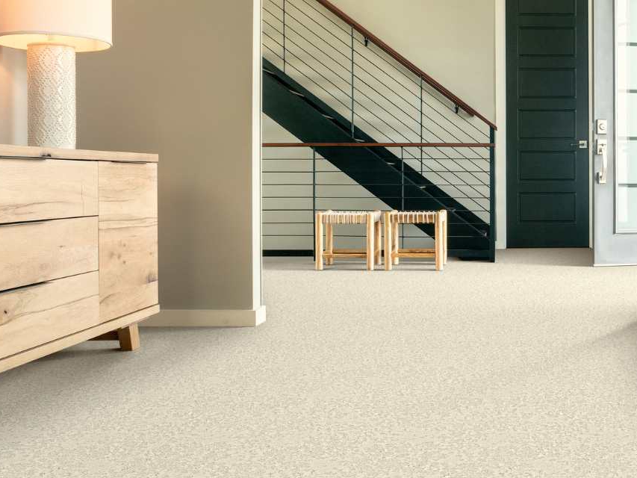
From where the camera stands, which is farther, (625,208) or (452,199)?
(452,199)

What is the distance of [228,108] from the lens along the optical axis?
3.18 metres

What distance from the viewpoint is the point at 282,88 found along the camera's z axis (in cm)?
639

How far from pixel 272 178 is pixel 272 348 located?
4.39 metres

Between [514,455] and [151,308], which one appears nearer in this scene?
[514,455]

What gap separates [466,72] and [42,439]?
20.1 ft

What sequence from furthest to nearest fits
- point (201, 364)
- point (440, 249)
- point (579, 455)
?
point (440, 249), point (201, 364), point (579, 455)

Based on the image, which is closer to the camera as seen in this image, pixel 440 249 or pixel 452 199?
pixel 440 249

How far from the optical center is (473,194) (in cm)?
711

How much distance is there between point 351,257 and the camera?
5873 millimetres

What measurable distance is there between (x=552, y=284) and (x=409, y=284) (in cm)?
82

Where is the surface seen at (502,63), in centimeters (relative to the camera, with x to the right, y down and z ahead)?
(169, -162, 734)

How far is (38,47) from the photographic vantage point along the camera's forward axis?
98.9 inches

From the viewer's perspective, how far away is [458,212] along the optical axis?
6.91 metres

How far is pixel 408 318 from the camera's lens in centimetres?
340

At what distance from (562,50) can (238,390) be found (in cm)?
620

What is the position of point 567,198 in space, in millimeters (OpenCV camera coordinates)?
(2310, -377, 7409)

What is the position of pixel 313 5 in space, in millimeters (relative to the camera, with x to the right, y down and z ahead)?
(-46, -2060, 7047)

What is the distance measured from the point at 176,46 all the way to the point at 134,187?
843mm

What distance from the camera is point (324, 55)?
23.1 ft

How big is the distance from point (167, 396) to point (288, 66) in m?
5.34

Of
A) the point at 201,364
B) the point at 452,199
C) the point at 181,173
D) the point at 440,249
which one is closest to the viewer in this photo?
the point at 201,364

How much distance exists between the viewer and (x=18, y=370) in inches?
94.9
